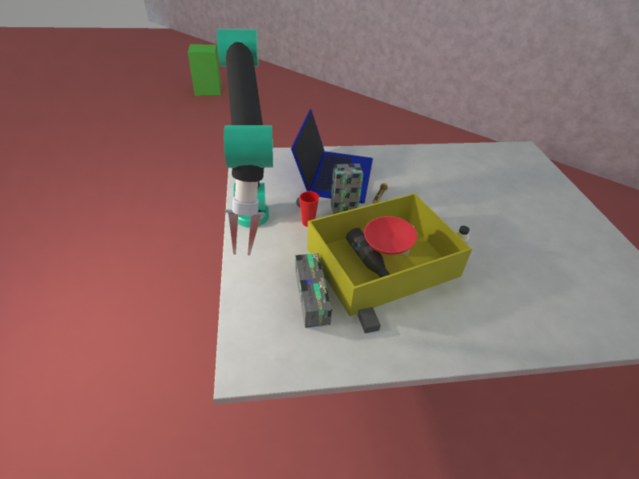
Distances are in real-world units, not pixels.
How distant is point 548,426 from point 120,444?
5.267 ft

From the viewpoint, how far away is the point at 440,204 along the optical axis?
159.3 cm

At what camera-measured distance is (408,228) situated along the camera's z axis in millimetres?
1298

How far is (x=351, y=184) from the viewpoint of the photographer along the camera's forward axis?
4.706 feet

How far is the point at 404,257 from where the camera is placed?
4.491 ft

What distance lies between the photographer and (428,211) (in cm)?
138.2

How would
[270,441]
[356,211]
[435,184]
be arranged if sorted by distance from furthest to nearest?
[435,184], [270,441], [356,211]

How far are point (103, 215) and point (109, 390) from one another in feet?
3.752

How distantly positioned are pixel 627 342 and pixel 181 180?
7.984 ft

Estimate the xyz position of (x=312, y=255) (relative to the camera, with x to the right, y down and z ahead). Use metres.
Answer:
(-0.020, 0.049, 1.260)

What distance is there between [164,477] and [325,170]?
1260mm

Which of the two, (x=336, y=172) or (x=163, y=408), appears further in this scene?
(x=163, y=408)

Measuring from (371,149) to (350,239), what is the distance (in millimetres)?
663

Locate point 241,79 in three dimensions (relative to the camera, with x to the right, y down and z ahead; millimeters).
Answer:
(-187, -385, 1005)

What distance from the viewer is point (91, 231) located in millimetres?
2316

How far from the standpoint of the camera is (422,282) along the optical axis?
1238 millimetres

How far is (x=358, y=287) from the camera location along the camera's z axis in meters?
1.112

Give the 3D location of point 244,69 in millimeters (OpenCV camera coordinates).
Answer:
(-185, -417, 1028)

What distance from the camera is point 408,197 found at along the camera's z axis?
142.9 centimetres

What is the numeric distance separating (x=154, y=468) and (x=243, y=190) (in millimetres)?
1107

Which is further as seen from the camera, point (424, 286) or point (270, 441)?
point (270, 441)

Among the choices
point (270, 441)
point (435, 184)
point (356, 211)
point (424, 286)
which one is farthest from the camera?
point (435, 184)
